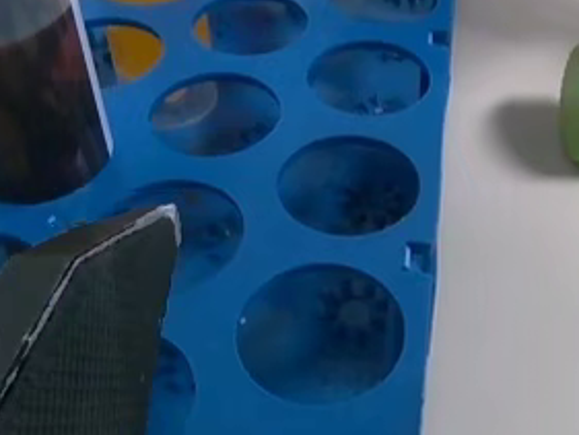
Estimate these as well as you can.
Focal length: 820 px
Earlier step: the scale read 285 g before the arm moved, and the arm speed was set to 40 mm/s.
Question: The spot at pixel 328,433 and the spot at pixel 355,328: which is further from the camera?
Answer: the spot at pixel 355,328

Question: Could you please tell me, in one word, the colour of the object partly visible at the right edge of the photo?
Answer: Green

Question: Distance, the spot at pixel 106,341 to the spot at pixel 479,128? In millimetres, please. Write numbers in words.
Answer: one hundred seventy-eight millimetres

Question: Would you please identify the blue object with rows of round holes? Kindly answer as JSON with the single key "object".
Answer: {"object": "rack"}

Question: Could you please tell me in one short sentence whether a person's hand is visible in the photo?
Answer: No, there is no person's hand visible in the photo.

Question: Quick sanity check: the blue rack @ 345,262 more than 100 millimetres out from the camera? Reply YES or NO.
Answer: YES

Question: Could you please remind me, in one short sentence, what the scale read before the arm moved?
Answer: The scale read 285 g.

Question: what is distance of the spot at pixel 106,341 to the camera
In millimetres, please. Write numbers in words.
Answer: eighty-three millimetres

